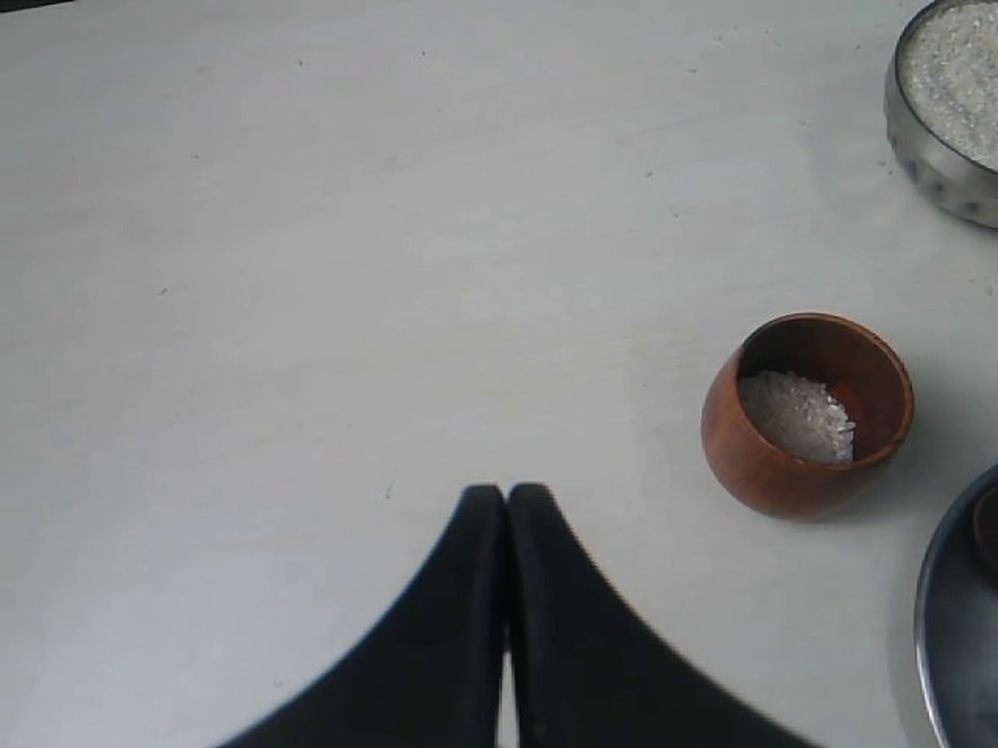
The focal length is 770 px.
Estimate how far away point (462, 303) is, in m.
0.421
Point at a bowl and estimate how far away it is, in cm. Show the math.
Pixel: (830, 349)
Opposite edges: (734, 494), (874, 335)
Span in pixels = √((874 − 734)² + (494 − 335)²) = 212 px
Actual span ≈ 8.7 cm
Depth = focal length × actual span / span in pixels = 770 × 8.7 / 212 = 31.6 cm
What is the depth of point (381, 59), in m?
0.517
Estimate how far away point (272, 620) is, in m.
0.351
